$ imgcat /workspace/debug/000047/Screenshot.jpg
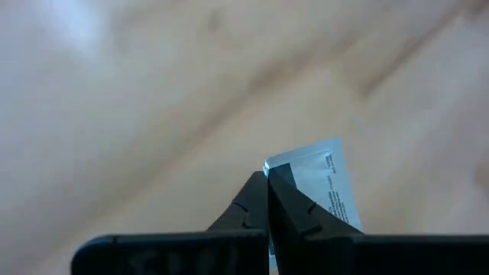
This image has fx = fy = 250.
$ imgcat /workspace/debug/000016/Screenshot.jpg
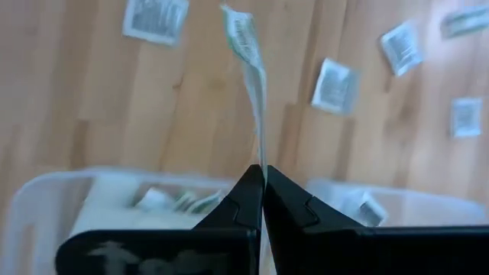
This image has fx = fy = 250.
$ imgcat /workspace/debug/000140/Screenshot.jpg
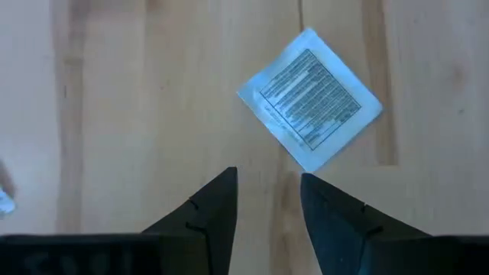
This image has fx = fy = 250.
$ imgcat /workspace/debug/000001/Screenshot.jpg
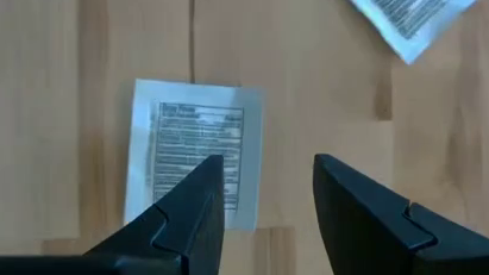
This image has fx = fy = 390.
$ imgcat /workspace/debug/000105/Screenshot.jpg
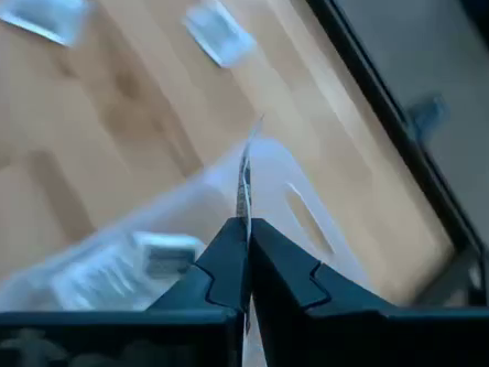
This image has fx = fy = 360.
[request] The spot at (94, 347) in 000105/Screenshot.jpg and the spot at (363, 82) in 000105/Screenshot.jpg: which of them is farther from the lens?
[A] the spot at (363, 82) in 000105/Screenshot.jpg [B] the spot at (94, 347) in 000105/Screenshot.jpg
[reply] A
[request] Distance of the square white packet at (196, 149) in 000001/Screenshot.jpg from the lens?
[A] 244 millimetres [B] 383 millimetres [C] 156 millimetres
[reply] C
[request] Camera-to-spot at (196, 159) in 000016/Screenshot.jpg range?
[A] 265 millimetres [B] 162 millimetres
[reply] A
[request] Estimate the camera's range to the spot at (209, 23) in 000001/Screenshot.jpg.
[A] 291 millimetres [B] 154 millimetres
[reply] B
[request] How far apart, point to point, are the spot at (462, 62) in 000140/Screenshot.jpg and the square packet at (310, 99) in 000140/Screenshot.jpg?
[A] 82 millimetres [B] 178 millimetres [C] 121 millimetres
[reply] A
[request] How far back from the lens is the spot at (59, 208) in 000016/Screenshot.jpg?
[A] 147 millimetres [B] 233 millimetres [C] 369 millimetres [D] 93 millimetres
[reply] B
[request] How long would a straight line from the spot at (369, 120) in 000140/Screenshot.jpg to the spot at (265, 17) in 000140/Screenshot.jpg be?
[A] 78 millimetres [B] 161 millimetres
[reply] A
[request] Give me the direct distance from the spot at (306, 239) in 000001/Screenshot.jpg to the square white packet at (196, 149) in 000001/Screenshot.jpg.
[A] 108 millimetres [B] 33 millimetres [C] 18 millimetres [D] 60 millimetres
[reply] D
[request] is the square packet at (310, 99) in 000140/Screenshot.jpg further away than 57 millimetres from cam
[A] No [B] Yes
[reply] B
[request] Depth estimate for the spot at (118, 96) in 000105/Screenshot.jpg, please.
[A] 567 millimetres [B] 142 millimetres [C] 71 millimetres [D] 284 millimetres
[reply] D
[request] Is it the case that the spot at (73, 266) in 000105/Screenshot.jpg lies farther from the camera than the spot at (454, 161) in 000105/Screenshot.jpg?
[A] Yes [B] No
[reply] B
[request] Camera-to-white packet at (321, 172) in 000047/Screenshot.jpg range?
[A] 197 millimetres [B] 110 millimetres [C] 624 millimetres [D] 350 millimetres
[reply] B
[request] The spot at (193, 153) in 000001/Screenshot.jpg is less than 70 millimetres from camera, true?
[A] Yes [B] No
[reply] B
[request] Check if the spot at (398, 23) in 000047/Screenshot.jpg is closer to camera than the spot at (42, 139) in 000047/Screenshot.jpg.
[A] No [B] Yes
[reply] A
